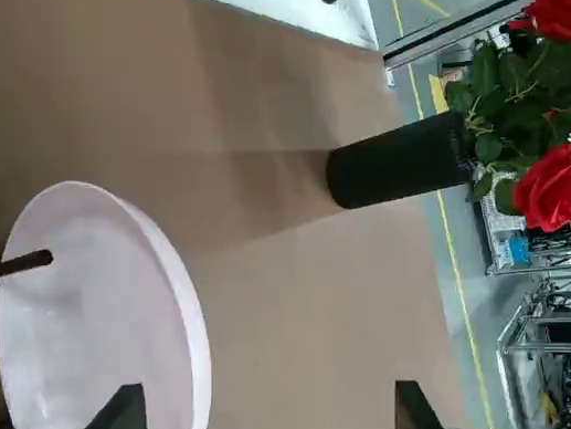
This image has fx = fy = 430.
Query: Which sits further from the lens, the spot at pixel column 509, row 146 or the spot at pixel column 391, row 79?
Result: the spot at pixel column 391, row 79
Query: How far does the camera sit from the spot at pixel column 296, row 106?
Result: 60.2 centimeters
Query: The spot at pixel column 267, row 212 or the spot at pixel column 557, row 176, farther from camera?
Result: the spot at pixel column 267, row 212
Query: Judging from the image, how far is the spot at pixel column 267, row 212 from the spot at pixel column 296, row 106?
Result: 17.4 centimeters
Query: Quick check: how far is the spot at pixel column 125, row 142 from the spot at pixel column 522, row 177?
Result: 39.4 centimeters
